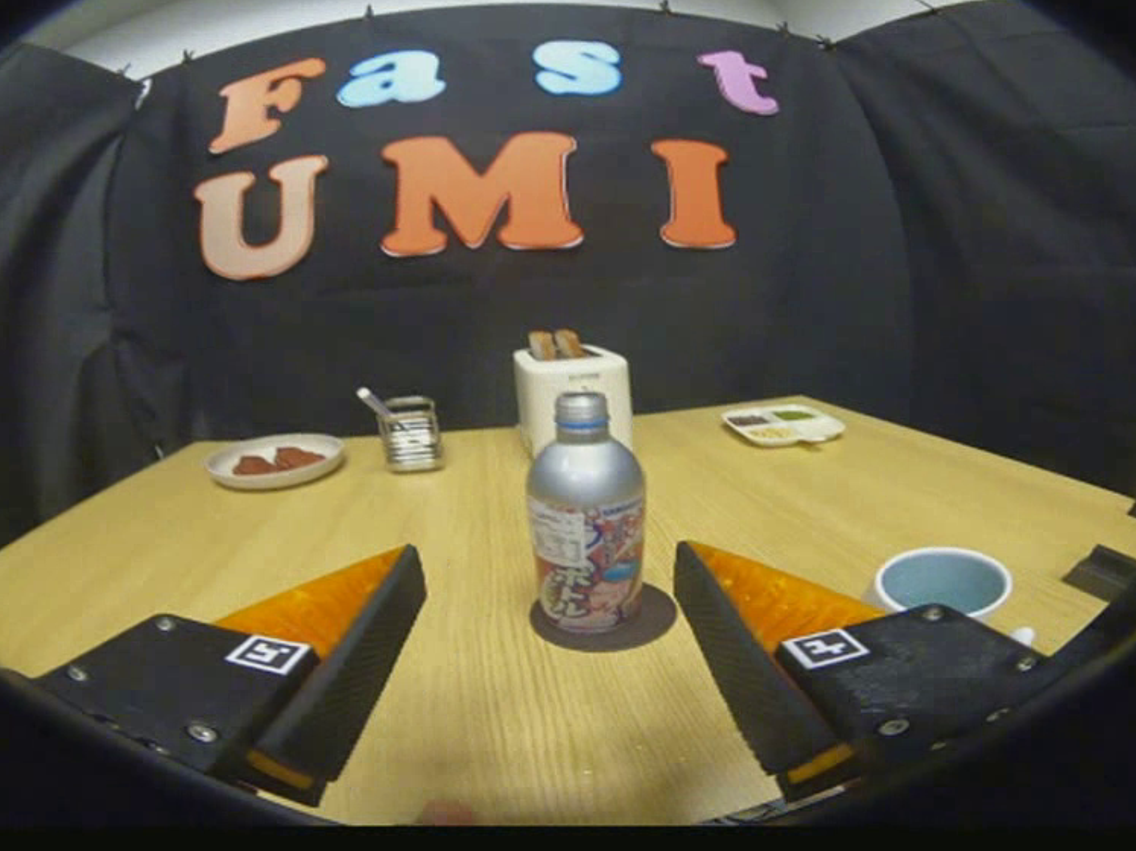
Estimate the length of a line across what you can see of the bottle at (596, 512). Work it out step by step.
Physical size ≈ 5.8 cm
Opposite edges: (528, 512), (645, 512)
Size in pixels = 645 − 528 = 117 px
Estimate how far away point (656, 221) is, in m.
0.732
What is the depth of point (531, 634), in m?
0.254
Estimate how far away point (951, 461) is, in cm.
40.0
